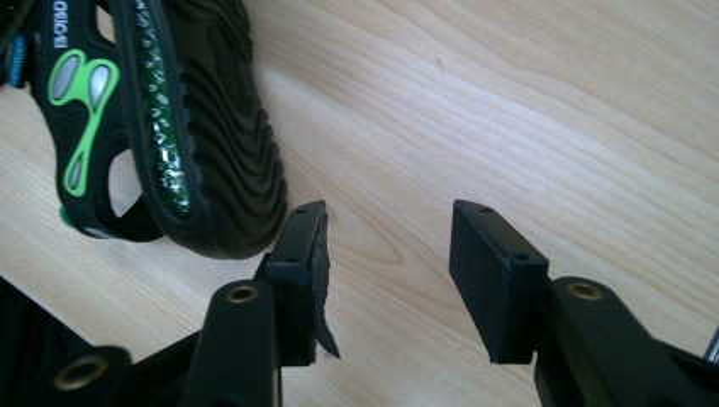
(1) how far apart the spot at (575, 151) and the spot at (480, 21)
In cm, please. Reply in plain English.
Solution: Straight line: 8.8 cm.
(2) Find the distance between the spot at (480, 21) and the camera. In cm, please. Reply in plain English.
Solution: Looks like 20.4 cm.
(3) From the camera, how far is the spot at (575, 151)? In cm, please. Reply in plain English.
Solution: About 19.0 cm.
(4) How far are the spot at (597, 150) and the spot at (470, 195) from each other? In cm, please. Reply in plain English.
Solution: The distance is about 7.1 cm.
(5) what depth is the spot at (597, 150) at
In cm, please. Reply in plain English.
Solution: 19.0 cm from the camera.
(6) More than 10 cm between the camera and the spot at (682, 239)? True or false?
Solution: True
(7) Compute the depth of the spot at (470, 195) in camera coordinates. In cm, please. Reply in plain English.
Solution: It's roughly 18.9 cm from the lens.
